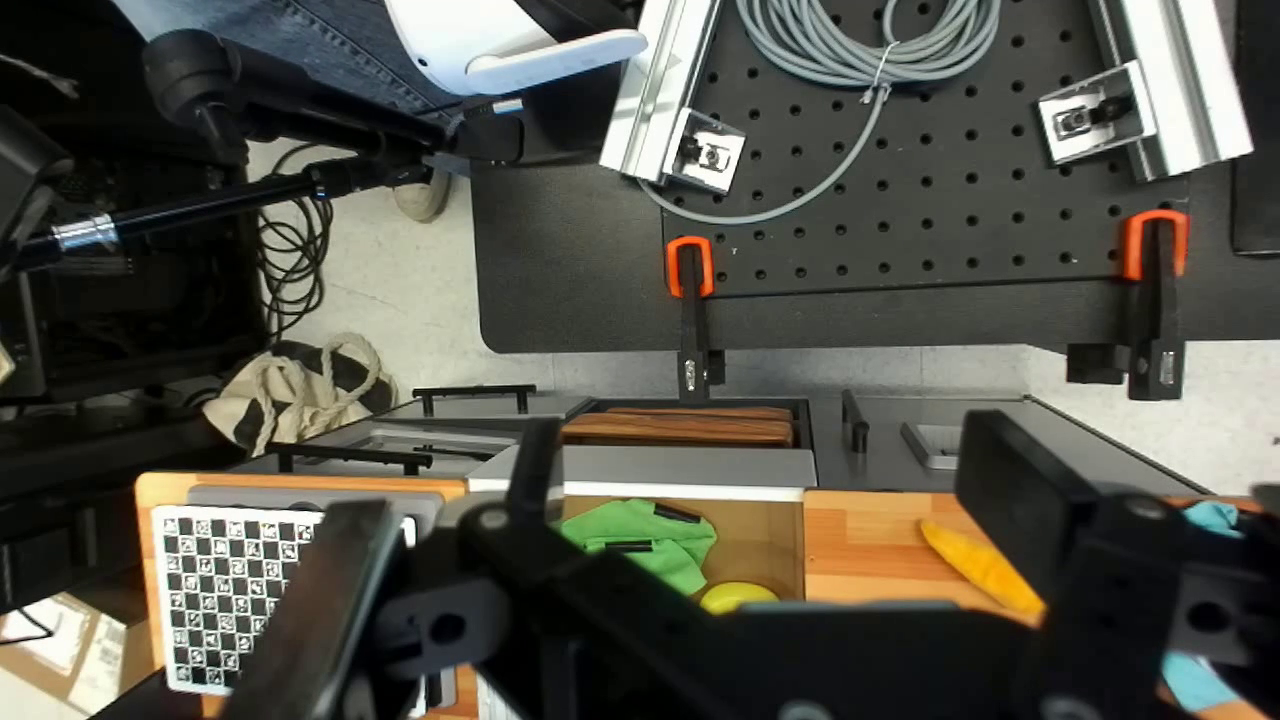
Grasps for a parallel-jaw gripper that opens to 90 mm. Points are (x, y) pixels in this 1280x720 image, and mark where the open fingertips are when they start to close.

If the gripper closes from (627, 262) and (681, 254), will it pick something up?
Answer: No

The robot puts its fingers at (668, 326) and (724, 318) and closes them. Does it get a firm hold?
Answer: Yes

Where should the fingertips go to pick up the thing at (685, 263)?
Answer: [[672, 319], [722, 317]]

